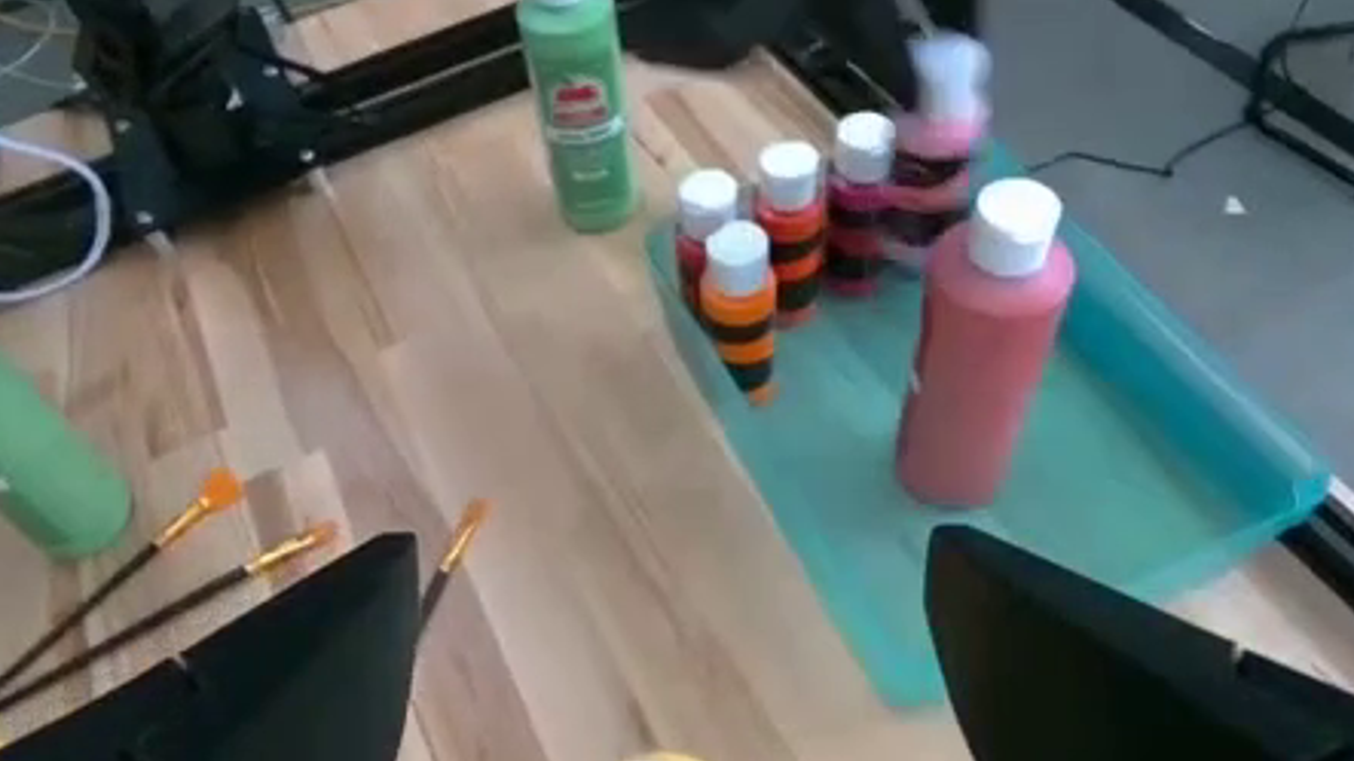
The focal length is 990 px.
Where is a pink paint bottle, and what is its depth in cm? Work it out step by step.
Position in the image: (939, 132)
Edges: (895, 143), (971, 155)
Apparent size = sqrt((971 - 895)^2 + (155 - 143)^2) = 77 px
True size: about 3.0 cm
Depth = focal length * true size / apparent size = 990 * 3.0 / 77 = 38.6 cm
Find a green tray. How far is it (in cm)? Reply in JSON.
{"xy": [1166, 475], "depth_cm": 43.8}
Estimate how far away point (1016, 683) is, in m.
0.088
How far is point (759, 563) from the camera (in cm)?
44.5
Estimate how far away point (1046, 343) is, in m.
0.361
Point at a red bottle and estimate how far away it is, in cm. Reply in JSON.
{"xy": [710, 191], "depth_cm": 45.0}
